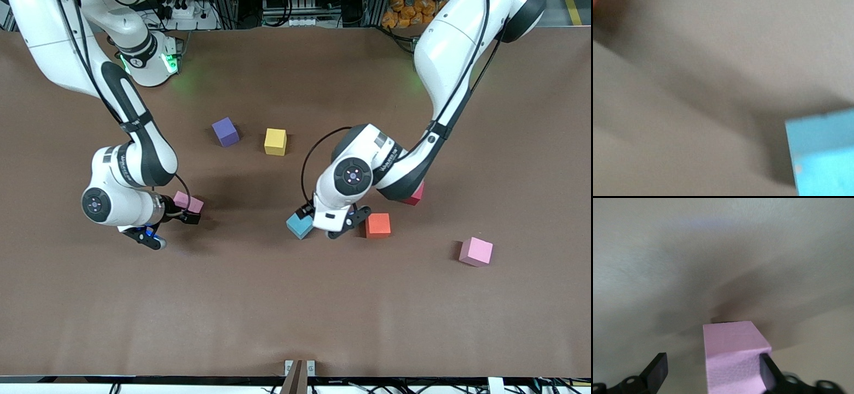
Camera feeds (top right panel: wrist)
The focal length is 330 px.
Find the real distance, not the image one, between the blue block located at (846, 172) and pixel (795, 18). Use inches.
4.2 inches

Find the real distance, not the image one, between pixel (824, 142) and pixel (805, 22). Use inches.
3.2 inches

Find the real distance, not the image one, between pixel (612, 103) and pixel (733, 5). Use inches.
4.4 inches

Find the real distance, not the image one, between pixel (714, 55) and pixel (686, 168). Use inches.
3.6 inches

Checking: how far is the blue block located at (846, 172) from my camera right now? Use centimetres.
17.8 centimetres

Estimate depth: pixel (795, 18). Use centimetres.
22.1 centimetres

